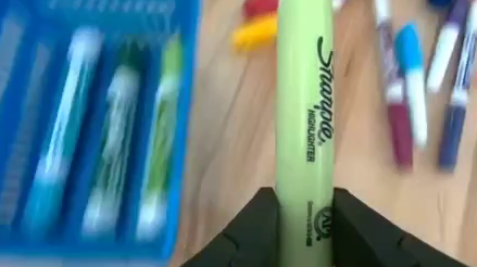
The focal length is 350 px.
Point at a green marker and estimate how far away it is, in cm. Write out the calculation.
Position in the image: (305, 15)
Edges: (276, 132), (334, 132)
Span in the image = 334 - 276 = 58 px
Actual span ≈ 1.6 cm
Distance from the camera = focal length * actual span / span in the image = 350 * 1.6 / 58 = 9.7 cm
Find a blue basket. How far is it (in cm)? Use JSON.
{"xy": [39, 0], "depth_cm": 20.0}
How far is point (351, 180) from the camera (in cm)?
22.4
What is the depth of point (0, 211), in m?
0.19
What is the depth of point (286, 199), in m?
0.10
